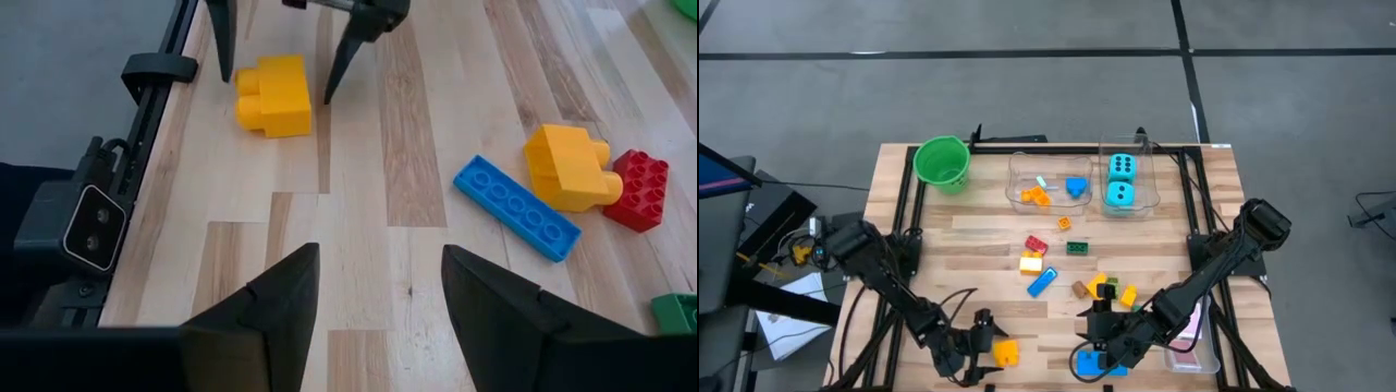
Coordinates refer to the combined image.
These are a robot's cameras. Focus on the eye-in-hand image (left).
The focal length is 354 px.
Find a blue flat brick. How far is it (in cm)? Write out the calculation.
Location: (517, 207)
Edges: (463, 168), (571, 249)
Span in the image = √((571 - 463)² + (249 - 168)²) = 135 px
True span ≈ 9.9 cm
Depth = focal length × true span / span in the image = 354 × 9.9 / 135 = 26.0 cm
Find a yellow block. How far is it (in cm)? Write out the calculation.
Location: (566, 164)
Edges: (565, 126), (582, 212)
Span in the image = √((582 - 565)² + (212 - 126)²) = 88 px
True span ≈ 7.2 cm
Depth = focal length × true span / span in the image = 354 × 7.2 / 88 = 29.0 cm
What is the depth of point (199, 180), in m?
0.27
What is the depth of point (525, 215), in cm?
26.6
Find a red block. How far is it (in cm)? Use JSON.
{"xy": [636, 191], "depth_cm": 27.8}
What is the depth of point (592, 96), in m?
0.36
